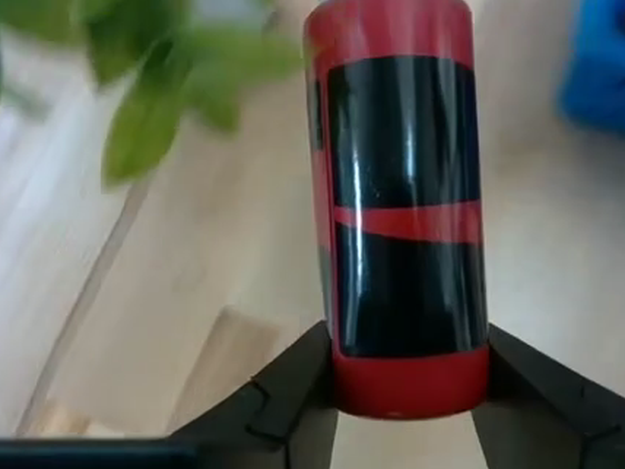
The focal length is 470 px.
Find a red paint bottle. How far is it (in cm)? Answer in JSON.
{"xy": [389, 34], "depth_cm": 8.0}
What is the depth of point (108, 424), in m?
0.16
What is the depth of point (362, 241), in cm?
8.2
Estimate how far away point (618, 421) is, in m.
0.06
